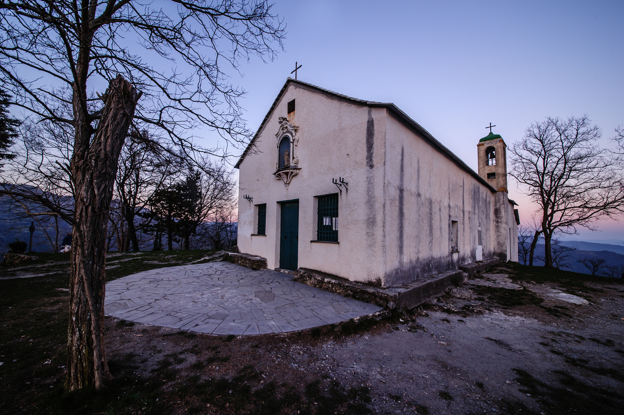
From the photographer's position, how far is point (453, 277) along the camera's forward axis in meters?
8.43

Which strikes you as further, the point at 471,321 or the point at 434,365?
the point at 471,321

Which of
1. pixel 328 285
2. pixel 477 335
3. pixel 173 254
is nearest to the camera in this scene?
pixel 477 335

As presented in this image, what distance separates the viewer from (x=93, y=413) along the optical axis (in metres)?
2.32

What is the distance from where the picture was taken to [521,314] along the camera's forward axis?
635cm

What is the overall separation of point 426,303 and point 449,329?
149cm

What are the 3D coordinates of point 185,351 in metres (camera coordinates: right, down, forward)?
(-1.84, 2.09, 3.54)

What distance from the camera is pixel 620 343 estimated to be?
4.83 m

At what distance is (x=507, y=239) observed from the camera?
16.5 m

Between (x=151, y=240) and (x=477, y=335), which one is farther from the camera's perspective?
(x=151, y=240)

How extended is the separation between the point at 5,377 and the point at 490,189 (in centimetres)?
2050

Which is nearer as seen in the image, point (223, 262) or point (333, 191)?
point (333, 191)

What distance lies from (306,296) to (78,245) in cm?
456

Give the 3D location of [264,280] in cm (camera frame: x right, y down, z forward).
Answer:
(-148, 225, 752)

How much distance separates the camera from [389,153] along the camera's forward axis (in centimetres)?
642

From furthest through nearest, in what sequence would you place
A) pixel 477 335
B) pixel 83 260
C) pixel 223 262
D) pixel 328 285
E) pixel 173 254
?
pixel 173 254 → pixel 223 262 → pixel 328 285 → pixel 477 335 → pixel 83 260

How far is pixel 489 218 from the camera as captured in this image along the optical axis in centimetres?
1588

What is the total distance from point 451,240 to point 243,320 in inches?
358

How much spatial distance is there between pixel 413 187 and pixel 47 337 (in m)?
8.53

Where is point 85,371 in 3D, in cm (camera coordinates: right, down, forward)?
(-237, 172, 253)

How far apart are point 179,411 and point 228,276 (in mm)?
5824

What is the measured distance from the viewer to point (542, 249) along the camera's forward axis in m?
38.2

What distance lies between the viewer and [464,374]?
11.4 ft
